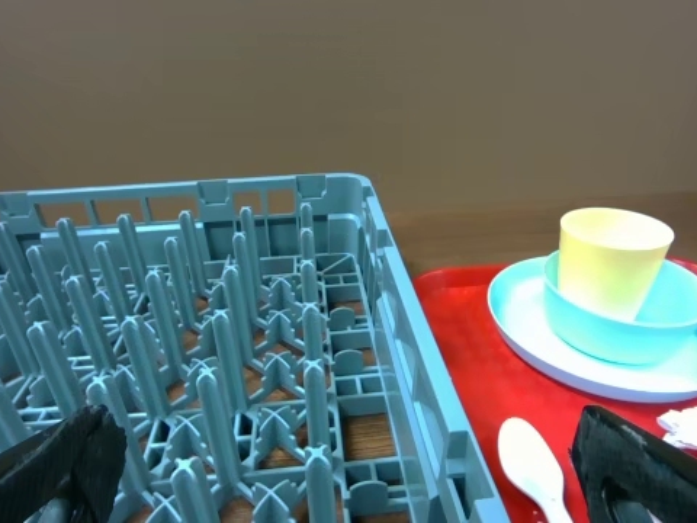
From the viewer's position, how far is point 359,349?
381 millimetres

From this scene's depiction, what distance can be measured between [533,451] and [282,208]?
1.069 feet

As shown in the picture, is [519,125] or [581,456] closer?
[581,456]

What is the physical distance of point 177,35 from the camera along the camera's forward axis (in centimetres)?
50.8

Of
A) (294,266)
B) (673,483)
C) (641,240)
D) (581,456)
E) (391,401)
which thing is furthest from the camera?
(294,266)

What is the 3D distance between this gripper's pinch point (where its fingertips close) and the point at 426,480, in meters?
0.136

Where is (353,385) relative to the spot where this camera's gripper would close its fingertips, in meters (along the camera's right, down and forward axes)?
(0.004, 0.055, 0.241)

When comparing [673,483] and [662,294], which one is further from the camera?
[662,294]

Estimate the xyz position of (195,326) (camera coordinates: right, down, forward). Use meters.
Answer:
(-0.131, 0.055, 0.404)

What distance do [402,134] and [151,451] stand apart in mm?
445

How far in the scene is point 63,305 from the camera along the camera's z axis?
38.6 cm

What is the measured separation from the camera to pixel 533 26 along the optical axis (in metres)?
0.536

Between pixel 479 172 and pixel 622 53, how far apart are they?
21.4 centimetres

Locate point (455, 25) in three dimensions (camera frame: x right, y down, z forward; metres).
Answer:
(0.120, -0.266, 0.529)

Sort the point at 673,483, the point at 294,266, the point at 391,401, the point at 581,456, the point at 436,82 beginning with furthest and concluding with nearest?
the point at 436,82
the point at 294,266
the point at 391,401
the point at 581,456
the point at 673,483

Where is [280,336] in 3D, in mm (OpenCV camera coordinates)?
(-55, 61, 383)

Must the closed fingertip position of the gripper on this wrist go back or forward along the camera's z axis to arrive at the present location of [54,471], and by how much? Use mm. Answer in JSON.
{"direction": "back", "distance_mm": 21}

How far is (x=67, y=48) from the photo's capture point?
0.504 m

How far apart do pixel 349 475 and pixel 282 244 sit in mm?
273

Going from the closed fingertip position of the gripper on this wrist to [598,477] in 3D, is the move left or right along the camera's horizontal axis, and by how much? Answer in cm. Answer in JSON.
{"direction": "right", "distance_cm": 4.6}

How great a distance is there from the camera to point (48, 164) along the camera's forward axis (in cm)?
56.1

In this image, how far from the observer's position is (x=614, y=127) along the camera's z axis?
0.606m

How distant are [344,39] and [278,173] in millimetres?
175

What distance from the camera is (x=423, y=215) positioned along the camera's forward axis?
0.610 meters

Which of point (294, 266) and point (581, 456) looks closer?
point (581, 456)

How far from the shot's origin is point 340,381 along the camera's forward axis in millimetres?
339

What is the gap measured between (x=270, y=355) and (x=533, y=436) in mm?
184
